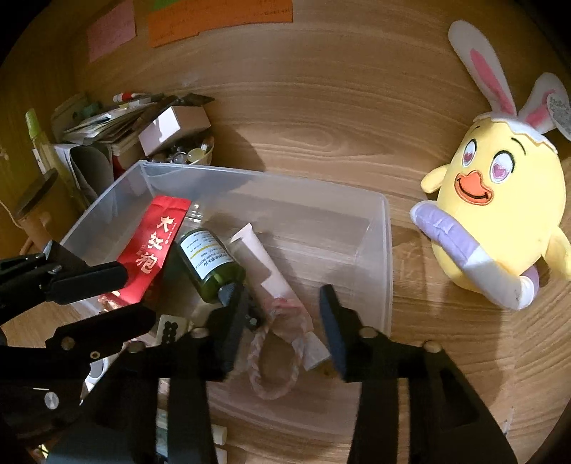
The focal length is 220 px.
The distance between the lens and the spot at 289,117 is 24.4 cm.
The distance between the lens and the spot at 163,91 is 24.1 cm.
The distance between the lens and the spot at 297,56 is 18.3 cm.
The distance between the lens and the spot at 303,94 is 21.6 cm.
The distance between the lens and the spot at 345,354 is 7.1 cm.
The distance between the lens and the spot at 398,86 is 17.4 cm.
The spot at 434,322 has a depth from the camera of 15.7 cm.
